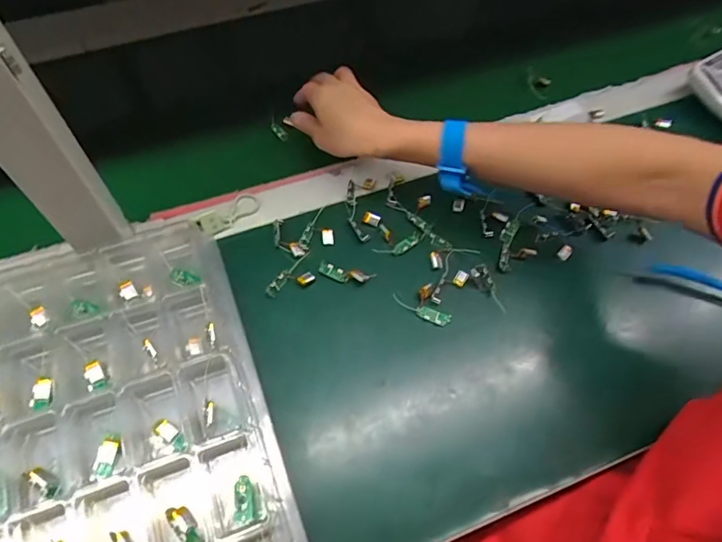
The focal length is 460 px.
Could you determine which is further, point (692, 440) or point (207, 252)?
point (207, 252)

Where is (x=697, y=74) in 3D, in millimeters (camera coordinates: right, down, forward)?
(355, -209, 515)

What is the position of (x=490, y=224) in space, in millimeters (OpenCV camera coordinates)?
(123, -44, 452)

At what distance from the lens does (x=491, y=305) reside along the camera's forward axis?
42.1 cm

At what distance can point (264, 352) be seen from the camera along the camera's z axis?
1.298ft

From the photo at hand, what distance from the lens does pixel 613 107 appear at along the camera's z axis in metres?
0.541

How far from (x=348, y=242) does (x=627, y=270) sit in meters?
0.259

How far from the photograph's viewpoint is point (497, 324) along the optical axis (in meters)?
0.418

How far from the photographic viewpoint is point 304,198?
0.467 m

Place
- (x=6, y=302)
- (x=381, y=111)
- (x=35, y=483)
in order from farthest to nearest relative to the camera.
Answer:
(x=381, y=111) → (x=6, y=302) → (x=35, y=483)

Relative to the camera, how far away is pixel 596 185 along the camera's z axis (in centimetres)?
37.3

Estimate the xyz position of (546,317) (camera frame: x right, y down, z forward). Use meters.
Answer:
(0.164, 0.042, 0.423)

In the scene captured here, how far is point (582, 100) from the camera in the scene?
1.781 ft

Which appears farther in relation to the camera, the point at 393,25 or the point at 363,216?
the point at 393,25

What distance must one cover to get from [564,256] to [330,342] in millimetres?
232

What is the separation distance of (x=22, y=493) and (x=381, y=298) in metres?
0.293

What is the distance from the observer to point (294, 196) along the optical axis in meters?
0.465

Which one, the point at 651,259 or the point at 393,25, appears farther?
the point at 393,25

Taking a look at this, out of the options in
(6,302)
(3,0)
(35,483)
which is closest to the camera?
(35,483)

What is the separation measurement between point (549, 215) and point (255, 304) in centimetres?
29.6

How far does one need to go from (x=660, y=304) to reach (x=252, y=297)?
0.362 m

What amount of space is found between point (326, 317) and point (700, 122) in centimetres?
46.2

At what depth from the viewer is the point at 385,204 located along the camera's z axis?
1.505 ft
